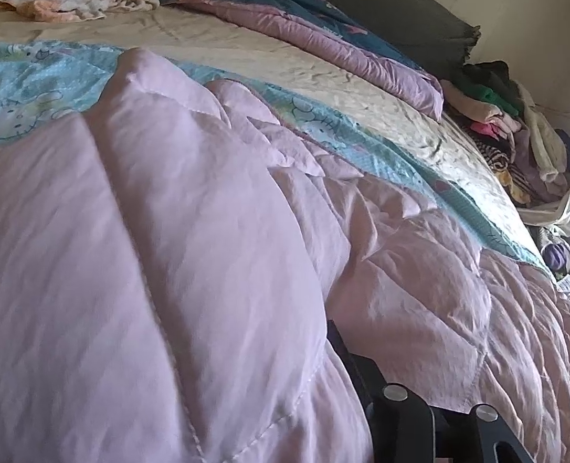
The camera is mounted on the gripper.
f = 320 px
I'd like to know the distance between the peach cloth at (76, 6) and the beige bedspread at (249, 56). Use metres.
0.496 metres
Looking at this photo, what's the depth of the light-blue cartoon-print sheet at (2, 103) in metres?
0.247 metres
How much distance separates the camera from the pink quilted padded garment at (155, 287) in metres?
0.061 metres
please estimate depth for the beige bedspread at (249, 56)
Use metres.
0.690 metres
